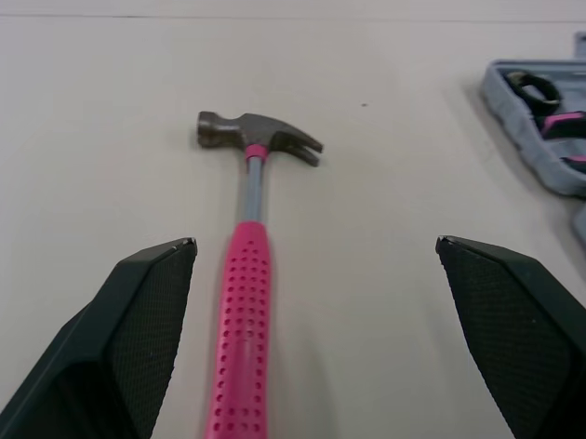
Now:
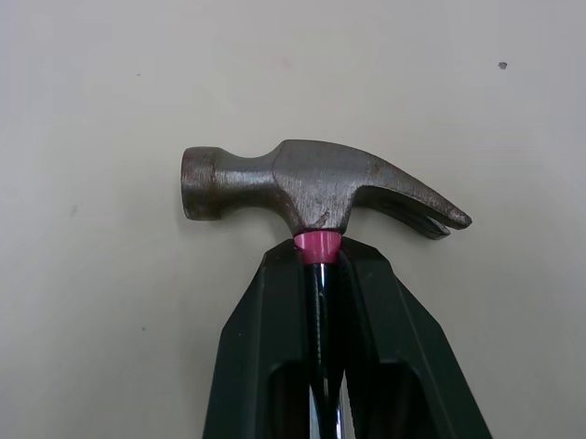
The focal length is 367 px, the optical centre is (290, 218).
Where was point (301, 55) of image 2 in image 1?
[280, 73]
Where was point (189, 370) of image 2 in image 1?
[210, 183]
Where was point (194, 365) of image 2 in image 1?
[213, 182]
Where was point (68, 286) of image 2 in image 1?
[151, 144]
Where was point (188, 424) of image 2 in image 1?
[207, 202]
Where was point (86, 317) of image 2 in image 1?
[160, 157]
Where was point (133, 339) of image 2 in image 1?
[183, 168]
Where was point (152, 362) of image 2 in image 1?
[192, 178]
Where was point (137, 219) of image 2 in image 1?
[189, 123]
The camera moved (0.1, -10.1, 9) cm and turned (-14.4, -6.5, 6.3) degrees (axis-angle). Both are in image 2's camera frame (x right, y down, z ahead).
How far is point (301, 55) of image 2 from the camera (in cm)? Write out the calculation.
Same point in image 1: (280, 73)
Lens distortion: small
With the camera's turn undone = (280, 73) rotated by (14.4, 6.5, -6.3) degrees = (300, -48)
Disparity in y = -48 − 55 = -103 px
Pixels from centre = -48 − 218 = -266 px
Depth = (focal length × move down − pixels from centre × move ahead) ÷ disparity = (367 × (-10.1) − (-266) × 9) ÷ (-103) = (-3706.7 − (-2394)) ÷ (-103) = -1312.7 ÷ (-103) = 12.7 cm
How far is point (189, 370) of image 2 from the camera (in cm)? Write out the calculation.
Same point in image 1: (210, 183)
Lens distortion: small
With the camera's turn undone = (210, 183) rotated by (14.4, 6.5, -6.3) degrees = (241, 95)
Disparity in y = 95 − 370 = -275 px
Pixels from centre = 95 − 218 = -123 px
Depth = (focal length × move down − pixels from centre × move ahead) ÷ disparity = (367 × (-10.1) − (-123) × 9) ÷ (-275) = (-3706.7 − (-1107)) ÷ (-275) = -2599.7 ÷ (-275) = 9.5 cm
